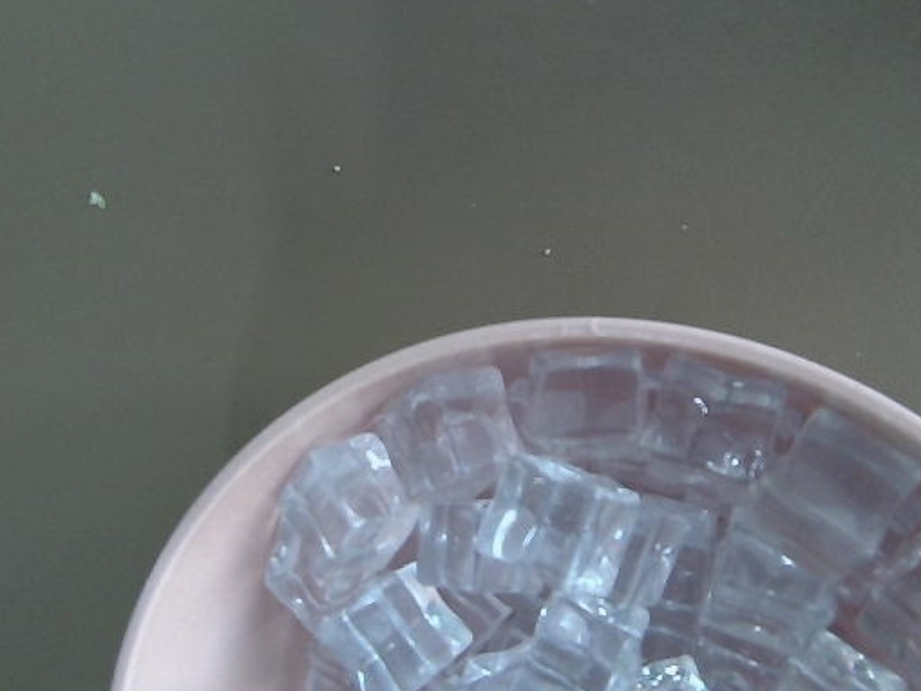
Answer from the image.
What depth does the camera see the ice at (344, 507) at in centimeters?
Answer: about 17.6 cm
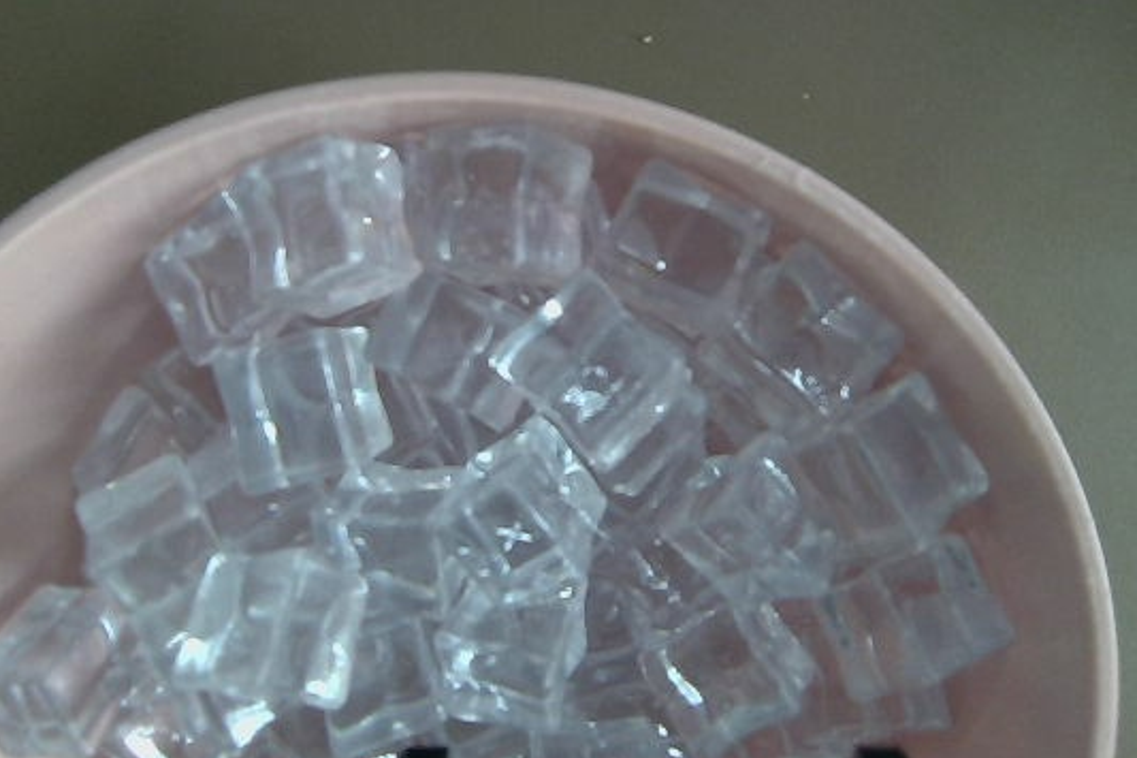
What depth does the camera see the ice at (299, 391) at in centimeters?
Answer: about 16.6 cm
